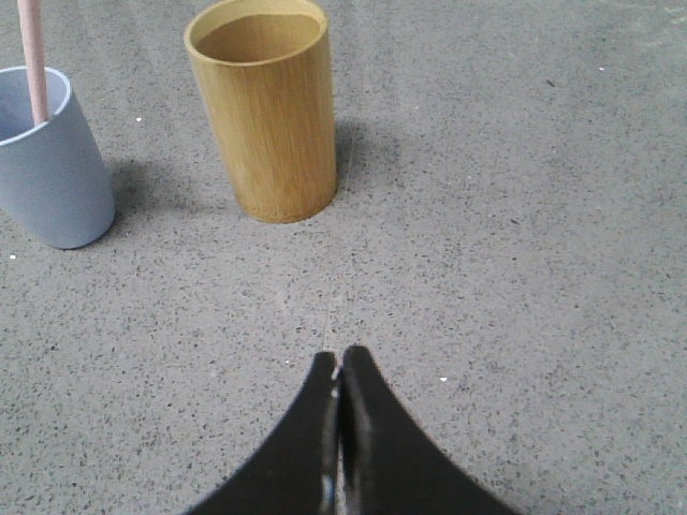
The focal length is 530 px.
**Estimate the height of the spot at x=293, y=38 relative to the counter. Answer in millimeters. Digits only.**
108

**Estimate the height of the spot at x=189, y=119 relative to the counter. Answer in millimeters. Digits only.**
0

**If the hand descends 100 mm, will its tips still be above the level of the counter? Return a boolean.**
True

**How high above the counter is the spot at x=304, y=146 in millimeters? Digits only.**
65

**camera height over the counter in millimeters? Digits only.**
286

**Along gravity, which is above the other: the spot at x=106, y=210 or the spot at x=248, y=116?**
spot at x=248, y=116

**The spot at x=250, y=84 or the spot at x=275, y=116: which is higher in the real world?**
spot at x=250, y=84

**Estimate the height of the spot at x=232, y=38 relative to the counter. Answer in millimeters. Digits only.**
109

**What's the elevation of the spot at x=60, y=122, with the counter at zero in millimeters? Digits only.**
99

